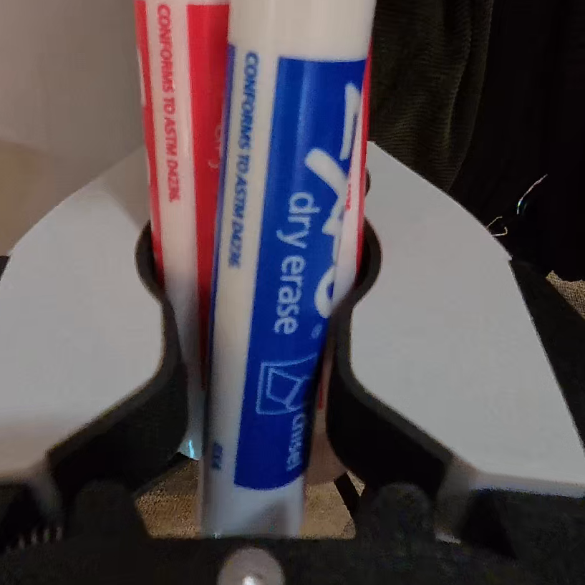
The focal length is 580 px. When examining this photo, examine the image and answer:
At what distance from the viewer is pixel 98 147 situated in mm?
158

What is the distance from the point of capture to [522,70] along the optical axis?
254 mm

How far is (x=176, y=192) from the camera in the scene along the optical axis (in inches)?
3.25

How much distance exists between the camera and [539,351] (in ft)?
0.27

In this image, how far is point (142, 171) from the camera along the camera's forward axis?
111 mm

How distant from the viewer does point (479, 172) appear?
298mm

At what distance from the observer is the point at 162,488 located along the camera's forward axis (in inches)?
9.97

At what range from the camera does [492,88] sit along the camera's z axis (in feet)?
0.86

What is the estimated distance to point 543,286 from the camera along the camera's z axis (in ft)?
0.30
